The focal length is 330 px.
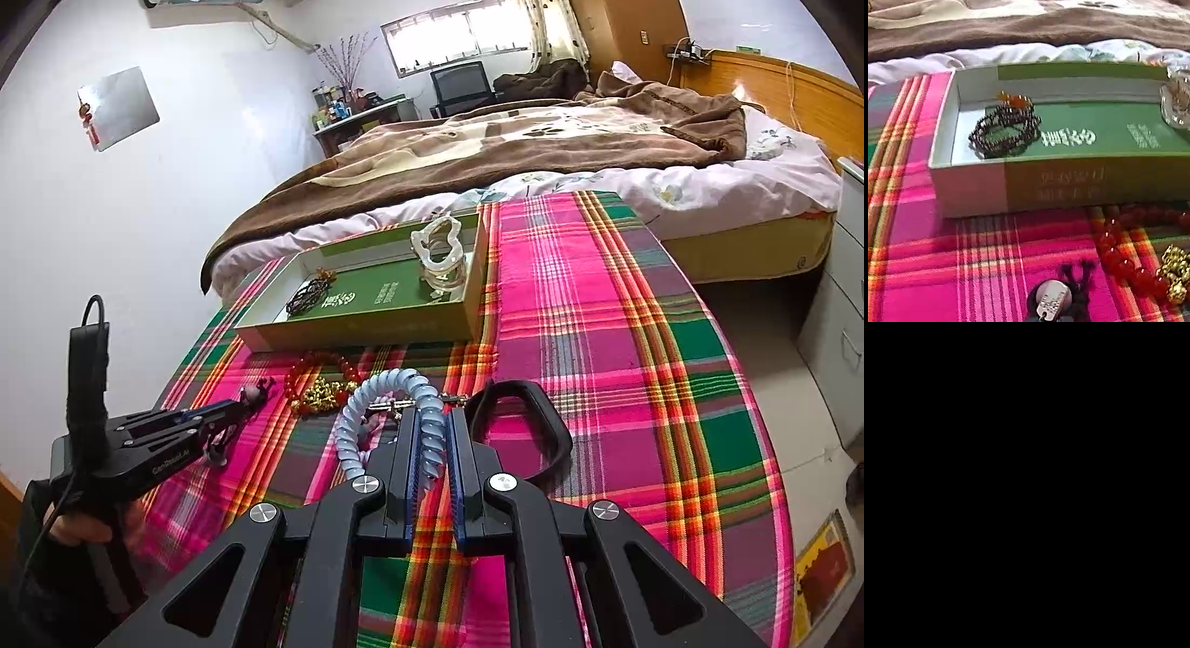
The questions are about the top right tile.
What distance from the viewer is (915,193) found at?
0.199 meters

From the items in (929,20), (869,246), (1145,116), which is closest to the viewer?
(869,246)

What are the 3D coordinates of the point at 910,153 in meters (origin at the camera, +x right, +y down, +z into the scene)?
(-0.088, -0.008, 0.235)

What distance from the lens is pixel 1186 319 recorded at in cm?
12.6

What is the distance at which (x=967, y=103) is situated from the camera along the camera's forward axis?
0.945 ft

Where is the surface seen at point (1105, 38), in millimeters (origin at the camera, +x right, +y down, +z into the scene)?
(151, -262, 640)

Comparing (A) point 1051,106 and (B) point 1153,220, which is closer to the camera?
(B) point 1153,220

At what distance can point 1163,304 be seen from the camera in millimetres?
133

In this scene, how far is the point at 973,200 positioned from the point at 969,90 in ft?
0.466

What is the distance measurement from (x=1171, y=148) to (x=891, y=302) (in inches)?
8.46

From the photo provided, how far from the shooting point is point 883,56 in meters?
0.555

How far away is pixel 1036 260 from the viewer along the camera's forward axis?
15.5 centimetres

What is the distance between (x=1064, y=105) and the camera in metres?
0.282

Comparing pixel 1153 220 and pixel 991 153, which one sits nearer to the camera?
pixel 1153 220

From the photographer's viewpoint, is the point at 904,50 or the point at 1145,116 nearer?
the point at 1145,116

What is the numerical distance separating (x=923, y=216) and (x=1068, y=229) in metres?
0.083

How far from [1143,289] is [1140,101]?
7.88 inches

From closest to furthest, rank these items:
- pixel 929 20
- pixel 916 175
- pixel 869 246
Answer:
pixel 869 246
pixel 916 175
pixel 929 20

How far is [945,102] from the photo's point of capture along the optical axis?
22.3 cm

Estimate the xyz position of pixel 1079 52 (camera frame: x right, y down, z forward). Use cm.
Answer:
(8.5, -20.0, 56.8)

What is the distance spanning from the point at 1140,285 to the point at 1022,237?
0.213ft

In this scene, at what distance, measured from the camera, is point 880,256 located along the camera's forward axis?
0.522 ft

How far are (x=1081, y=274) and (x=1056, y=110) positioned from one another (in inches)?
6.30
